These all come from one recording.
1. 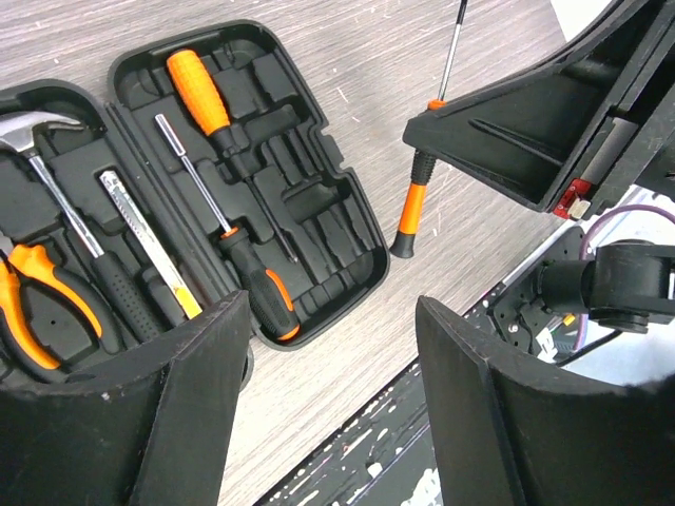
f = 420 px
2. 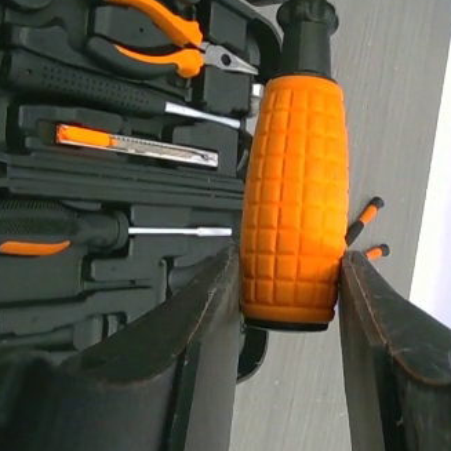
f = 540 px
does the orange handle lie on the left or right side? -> right
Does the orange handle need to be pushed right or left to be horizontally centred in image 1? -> right
